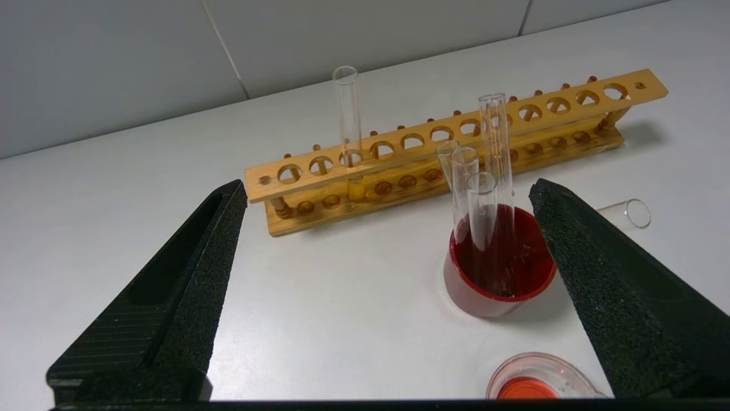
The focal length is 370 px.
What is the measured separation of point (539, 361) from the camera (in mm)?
315

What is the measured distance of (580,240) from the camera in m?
0.096

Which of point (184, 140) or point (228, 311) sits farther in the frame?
point (184, 140)

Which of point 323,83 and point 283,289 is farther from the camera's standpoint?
point 323,83

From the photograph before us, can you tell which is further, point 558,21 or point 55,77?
point 558,21

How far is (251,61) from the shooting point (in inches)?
18.99

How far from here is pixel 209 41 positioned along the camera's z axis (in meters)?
0.447

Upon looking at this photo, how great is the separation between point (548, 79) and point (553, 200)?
0.455m

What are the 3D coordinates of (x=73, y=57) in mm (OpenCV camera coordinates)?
(-330, -166, 418)

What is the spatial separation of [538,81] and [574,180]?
0.510ft

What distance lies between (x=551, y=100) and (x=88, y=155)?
0.580m

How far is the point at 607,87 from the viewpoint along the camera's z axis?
14.38 inches

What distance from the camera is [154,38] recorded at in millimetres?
425

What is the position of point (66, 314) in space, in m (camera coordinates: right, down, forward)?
(-0.317, 0.120, 0.391)

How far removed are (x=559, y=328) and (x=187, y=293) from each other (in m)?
0.356

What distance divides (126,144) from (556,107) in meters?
0.546

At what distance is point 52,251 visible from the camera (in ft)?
1.412

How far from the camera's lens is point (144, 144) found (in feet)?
1.636

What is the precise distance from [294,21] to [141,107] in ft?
0.801

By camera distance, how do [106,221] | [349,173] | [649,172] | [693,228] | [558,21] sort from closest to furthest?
[349,173]
[693,228]
[649,172]
[106,221]
[558,21]

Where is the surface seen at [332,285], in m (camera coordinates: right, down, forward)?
(-0.030, 0.085, 0.379)

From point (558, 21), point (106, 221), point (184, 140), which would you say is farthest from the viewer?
point (558, 21)

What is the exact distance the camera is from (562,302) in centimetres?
35.1
